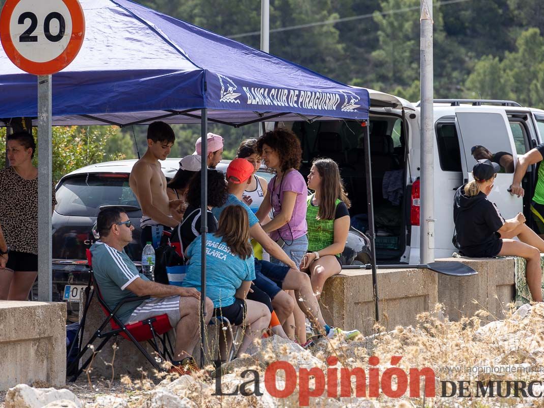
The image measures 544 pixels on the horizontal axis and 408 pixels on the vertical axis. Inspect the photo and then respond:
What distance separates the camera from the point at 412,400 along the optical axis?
29.7 feet

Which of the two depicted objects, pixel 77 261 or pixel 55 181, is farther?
pixel 55 181

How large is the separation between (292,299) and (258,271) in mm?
671

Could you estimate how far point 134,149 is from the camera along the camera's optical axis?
7422 centimetres

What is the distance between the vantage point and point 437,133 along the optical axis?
59.3ft

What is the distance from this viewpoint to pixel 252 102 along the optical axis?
11.4 m

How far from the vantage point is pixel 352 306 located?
1447 cm

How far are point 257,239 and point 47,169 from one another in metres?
2.21

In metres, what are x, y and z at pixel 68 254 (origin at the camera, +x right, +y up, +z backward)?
(-1.69, -0.42, -14.10)

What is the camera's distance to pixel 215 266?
1144cm

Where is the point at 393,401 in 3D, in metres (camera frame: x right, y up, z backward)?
(0.62, -1.01, -8.71)

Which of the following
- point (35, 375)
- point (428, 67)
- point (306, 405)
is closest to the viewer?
point (306, 405)

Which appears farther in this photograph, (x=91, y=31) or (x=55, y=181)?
(x=55, y=181)

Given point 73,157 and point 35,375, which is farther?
point 73,157

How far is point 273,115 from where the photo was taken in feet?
51.4

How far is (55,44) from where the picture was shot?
33.3ft

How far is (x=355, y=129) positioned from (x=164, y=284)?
23.1ft

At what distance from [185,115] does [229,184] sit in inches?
134

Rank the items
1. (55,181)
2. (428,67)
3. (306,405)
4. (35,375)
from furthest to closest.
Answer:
(55,181) > (428,67) > (35,375) > (306,405)

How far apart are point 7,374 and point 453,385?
107 inches

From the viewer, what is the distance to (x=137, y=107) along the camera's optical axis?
35.1 feet

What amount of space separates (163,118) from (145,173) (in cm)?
187

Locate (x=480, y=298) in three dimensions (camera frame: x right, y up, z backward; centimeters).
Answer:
(207, -93, -1692)
